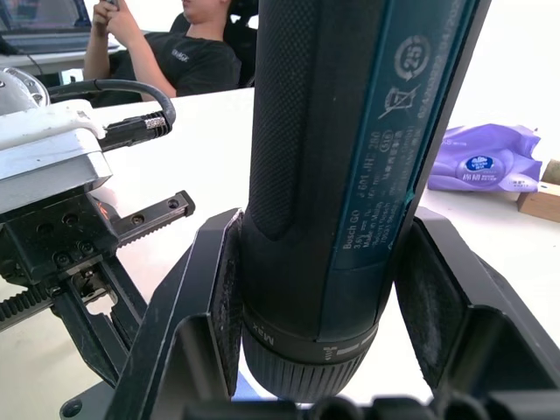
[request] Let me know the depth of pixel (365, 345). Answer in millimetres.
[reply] Somewhere near 84mm.
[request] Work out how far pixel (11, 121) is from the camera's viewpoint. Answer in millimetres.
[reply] The depth is 105mm.
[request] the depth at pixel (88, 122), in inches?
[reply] It's roughly 4.6in from the lens.
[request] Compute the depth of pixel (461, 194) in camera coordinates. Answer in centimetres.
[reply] 32.3cm or so.
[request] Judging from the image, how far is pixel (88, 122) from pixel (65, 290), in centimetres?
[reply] Roughly 7.0cm in a straight line.
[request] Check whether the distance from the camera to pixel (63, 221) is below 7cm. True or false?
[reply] false
